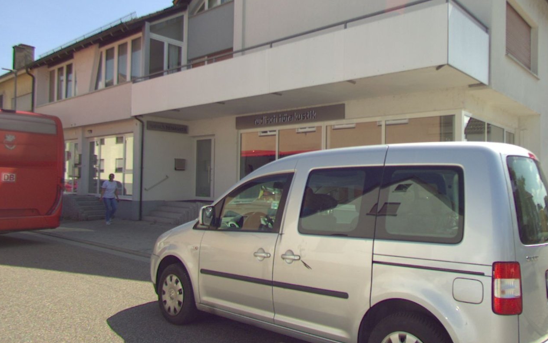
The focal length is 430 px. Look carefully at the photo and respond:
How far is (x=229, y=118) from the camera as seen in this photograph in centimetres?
1490

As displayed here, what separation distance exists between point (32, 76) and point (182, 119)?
11.8m

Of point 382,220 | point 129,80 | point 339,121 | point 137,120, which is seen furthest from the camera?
point 129,80

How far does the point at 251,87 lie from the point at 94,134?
9569 millimetres

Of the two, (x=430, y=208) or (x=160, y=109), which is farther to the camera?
(x=160, y=109)

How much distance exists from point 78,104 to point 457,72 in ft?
49.6

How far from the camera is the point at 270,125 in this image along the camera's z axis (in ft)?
43.9

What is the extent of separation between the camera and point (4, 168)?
9.66m

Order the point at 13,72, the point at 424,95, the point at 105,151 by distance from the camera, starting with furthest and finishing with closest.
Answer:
the point at 13,72 > the point at 105,151 > the point at 424,95

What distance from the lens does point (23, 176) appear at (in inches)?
391

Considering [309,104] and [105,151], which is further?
[105,151]

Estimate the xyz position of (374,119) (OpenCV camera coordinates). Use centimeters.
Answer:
(261, -129, 1100)

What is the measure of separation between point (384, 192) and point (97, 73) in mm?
16447

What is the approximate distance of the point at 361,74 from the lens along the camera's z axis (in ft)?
28.1

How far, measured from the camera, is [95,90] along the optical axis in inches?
719

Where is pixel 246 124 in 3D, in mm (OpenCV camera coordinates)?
(-878, -1488, 14203)

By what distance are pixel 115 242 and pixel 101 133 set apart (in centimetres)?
740

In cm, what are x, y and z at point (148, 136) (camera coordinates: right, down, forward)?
(-434, -119, 1542)

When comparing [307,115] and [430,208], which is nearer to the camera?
[430,208]

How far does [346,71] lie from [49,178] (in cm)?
718

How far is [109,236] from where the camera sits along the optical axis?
12145 millimetres

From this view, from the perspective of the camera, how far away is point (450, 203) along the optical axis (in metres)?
3.61

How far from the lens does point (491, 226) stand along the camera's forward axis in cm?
366
